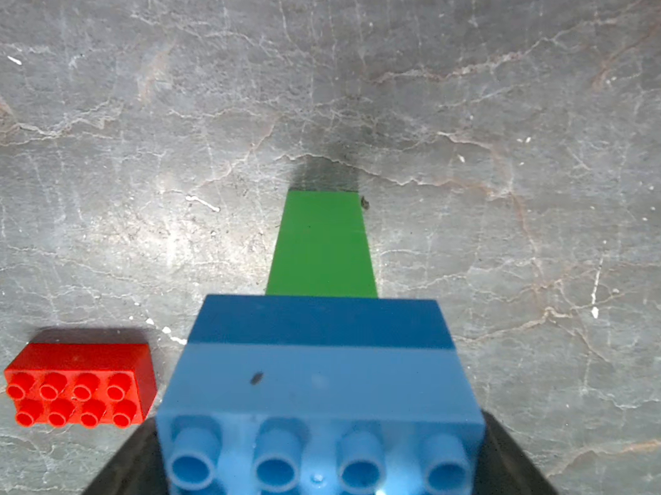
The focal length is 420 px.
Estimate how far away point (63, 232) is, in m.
0.196
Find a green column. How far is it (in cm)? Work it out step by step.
Location: (320, 259)
Edge pixels: (277, 242), (367, 245)
Size in the image = sqrt((367 - 277)^2 + (245 - 242)^2) = 90 px
Real size: about 3.2 cm
Distance = focal length * real size / size in the image = 420 * 3.2 / 90 = 14.9 cm
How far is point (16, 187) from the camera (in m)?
0.189
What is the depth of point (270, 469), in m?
0.081
